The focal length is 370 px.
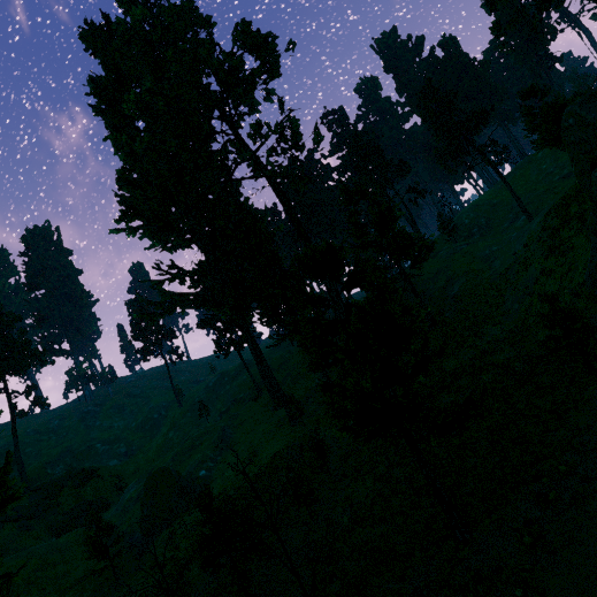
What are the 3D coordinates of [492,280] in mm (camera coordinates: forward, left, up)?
(35294, -18766, 1789)

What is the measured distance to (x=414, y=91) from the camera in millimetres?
76585

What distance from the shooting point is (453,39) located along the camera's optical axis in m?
72.3

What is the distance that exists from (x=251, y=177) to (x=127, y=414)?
61.5 meters

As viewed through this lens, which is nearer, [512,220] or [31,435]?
[512,220]

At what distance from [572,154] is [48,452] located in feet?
291

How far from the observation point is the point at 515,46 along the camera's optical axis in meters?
70.2

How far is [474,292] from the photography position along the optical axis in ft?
115

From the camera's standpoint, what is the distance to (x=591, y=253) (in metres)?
18.4

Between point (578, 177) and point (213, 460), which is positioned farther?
point (213, 460)

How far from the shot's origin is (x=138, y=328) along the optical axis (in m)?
73.1

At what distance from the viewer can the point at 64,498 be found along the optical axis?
176 feet

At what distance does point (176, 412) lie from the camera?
72.2 m

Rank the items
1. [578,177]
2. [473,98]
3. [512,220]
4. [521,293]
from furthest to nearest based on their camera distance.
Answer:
[473,98], [512,220], [521,293], [578,177]

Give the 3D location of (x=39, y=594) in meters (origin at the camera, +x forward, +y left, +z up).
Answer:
(34.06, 23.31, -26.60)

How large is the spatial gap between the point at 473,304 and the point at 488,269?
22.9 ft

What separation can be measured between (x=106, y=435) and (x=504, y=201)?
84548 mm

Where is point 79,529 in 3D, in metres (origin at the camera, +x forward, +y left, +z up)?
(42.06, 24.43, -25.82)

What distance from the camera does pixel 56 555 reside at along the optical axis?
38.3 meters

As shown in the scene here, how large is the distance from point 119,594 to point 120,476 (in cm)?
2776

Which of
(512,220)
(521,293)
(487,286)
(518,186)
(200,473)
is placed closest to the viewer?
(521,293)

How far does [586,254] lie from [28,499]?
6956 cm

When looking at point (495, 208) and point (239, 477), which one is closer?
point (239, 477)
